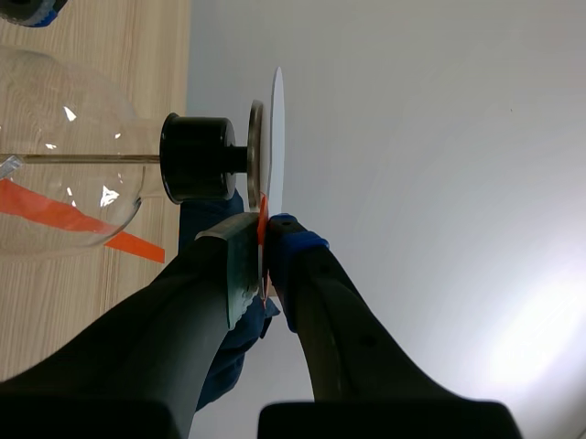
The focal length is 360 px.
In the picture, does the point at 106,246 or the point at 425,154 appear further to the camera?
the point at 425,154

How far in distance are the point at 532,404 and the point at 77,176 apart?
2.11 meters

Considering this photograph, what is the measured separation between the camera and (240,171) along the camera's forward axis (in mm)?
152

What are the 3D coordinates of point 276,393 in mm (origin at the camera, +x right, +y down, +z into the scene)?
(-100, 802, 1619)

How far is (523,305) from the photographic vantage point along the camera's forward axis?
1.32 m

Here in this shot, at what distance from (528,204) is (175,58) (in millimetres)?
1094

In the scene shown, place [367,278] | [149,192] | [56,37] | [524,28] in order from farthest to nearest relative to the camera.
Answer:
[367,278] > [524,28] > [56,37] > [149,192]

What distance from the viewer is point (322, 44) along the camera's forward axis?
89.0 cm

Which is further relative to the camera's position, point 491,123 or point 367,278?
point 367,278

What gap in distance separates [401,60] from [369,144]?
0.752ft

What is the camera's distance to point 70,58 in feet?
0.91

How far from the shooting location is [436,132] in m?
1.01

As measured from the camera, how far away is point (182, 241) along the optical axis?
0.59 metres

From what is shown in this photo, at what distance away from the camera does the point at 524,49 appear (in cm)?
90.9

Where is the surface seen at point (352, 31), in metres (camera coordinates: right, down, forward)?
(0.131, -0.461, 0.879)

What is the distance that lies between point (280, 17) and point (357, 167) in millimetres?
445

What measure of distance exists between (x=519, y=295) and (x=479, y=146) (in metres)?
0.63

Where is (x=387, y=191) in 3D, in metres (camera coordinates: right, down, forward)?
(0.269, -0.079, 1.088)

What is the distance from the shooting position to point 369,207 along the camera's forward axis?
111.3cm

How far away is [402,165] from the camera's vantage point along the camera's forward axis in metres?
1.05

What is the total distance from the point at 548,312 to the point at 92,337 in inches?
64.67

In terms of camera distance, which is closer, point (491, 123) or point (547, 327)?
point (491, 123)

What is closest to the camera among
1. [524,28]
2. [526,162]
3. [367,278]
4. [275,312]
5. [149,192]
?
[149,192]
